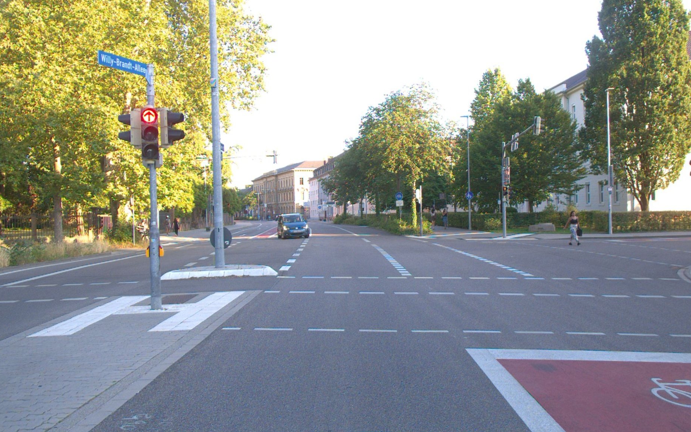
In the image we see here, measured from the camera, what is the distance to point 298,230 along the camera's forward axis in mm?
39891

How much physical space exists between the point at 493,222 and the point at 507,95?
33.3ft

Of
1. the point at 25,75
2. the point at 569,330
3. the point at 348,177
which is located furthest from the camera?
the point at 348,177

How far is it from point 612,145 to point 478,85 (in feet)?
50.4

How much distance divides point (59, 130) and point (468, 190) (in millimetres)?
30294

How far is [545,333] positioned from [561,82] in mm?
62137

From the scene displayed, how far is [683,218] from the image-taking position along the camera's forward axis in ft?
123

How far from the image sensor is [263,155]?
136 feet

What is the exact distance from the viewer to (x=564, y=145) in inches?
1742

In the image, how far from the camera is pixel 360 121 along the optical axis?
52.5 meters

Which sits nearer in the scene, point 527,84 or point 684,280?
point 684,280

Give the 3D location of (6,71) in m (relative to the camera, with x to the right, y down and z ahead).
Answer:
(-13.56, -5.50, 24.19)

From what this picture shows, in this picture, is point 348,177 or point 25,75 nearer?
point 25,75

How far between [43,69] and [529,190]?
3338cm

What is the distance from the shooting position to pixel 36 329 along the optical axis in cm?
896

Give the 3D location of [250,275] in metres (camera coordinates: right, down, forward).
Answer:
(-2.42, 1.44, 15.34)

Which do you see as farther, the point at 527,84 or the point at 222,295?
the point at 527,84

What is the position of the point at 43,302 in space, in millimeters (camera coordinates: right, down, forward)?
(-5980, 1623, 12001)

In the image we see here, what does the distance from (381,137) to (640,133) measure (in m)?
17.3

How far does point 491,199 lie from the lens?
4798 cm

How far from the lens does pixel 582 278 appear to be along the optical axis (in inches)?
585

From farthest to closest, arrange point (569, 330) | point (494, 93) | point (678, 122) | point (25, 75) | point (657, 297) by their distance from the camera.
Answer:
1. point (494, 93)
2. point (678, 122)
3. point (25, 75)
4. point (657, 297)
5. point (569, 330)

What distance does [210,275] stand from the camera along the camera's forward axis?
607 inches
